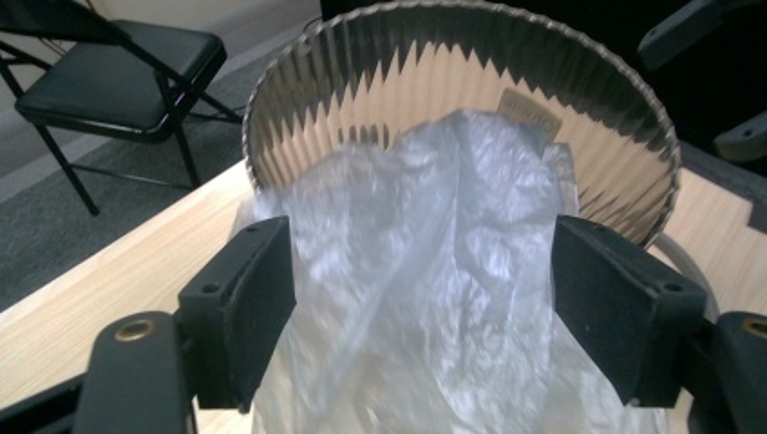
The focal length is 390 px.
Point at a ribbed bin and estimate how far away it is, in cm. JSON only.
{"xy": [406, 62], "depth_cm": 27.3}
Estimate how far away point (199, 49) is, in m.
1.015
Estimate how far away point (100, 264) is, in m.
0.424
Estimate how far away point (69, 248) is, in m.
1.184
